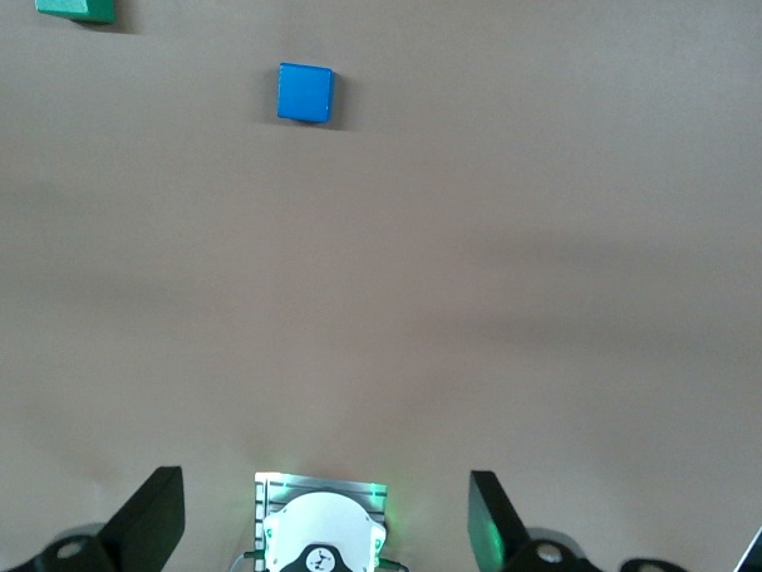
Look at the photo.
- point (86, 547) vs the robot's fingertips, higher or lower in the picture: lower
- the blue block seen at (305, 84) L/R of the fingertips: left
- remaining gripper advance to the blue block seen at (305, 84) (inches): 13
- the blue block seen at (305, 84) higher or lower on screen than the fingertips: higher
